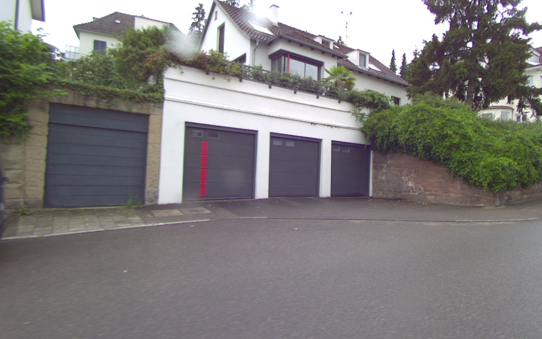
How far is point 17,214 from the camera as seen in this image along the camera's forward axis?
7.71 meters

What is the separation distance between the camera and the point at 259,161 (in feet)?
39.7

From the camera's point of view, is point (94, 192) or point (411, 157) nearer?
point (94, 192)

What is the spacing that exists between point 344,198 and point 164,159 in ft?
21.2

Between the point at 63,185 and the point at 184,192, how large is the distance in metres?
3.29

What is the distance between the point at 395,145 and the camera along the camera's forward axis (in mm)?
14042

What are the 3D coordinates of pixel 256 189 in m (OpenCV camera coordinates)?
(-0.52, 0.71, 12.04)

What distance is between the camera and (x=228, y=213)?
870 centimetres

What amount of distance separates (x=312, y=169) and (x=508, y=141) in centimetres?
723

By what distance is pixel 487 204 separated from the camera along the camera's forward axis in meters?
10.5

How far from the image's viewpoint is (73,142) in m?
9.24

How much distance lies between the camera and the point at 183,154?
10718mm

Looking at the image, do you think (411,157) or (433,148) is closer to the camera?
(433,148)

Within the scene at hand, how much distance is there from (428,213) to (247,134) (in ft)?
21.4

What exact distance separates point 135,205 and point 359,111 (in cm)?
1035

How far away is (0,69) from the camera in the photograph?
25.9 ft

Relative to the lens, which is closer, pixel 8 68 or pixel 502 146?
pixel 8 68

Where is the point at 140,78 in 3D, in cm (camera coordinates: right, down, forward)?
(-485, -326, 1235)

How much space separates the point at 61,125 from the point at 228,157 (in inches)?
196

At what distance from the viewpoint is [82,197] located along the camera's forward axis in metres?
9.40

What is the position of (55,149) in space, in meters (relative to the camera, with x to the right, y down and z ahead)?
(-5.82, -0.52, 9.05)

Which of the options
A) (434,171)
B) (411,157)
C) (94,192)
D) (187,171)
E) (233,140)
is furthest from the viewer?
(411,157)

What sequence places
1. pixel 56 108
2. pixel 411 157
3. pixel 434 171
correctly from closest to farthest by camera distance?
pixel 56 108
pixel 434 171
pixel 411 157
